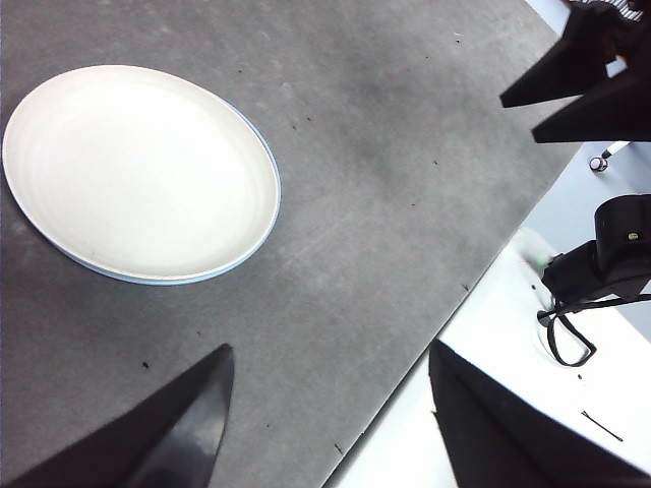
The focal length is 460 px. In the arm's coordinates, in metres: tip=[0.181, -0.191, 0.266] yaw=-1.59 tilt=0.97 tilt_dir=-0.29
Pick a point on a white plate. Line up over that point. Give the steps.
White plate: pixel (143, 175)
Going straight down, the gripper lands at: (206, 468)
Offset right in the picture ≈ -0.085 m
Offset up in the picture ≈ 0.217 m
Picture right, in the arm's axes = (cos(yaw), sin(yaw)) = (cos(-1.59), sin(-1.59)) = (-0.019, -1.000)
Picture up, in the arm's axes = (-sin(yaw), cos(yaw)) = (1.000, -0.019)
Move = offset right × picture right + offset up × picture up = -0.085 × (-0.019, -1.000) + 0.217 × (1.000, -0.019) = (0.219, 0.081) m
Target = tip + move = (0.181, -0.191) + (0.219, 0.081) = (0.400, -0.110) m
Distance to move = √(0.219² + 0.081²) = 0.233 m
Lined up before the move (within 0.02 m)? 0.233 ≥ 0.02, so no
